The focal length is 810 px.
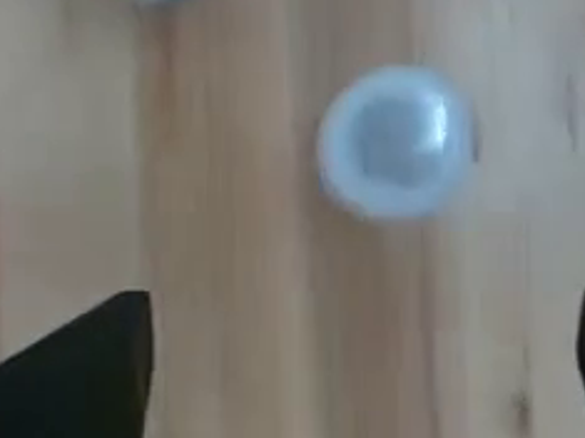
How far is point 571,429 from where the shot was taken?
0.747 feet

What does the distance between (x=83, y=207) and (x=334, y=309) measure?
0.254ft

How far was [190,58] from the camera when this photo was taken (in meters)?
0.228

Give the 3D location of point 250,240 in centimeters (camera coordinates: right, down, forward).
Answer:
(-1.2, 0.6, 23.0)

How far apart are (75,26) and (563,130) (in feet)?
0.463

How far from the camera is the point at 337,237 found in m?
0.228

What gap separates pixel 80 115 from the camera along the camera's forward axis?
230 millimetres

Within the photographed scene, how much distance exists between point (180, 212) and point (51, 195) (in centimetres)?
3.8

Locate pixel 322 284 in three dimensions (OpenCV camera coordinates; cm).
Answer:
(0.8, 1.9, 22.9)

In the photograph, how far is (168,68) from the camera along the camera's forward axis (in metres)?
0.229

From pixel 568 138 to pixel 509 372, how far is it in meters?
0.068

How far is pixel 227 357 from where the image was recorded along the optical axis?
23.1 cm

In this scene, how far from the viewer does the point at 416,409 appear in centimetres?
22.9

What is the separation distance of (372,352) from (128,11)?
0.391ft

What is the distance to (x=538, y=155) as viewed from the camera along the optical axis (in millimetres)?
225

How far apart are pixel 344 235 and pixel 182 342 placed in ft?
0.181

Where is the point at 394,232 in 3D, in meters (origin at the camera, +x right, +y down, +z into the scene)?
(0.029, 0.004, 0.228)

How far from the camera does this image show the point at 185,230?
0.756ft
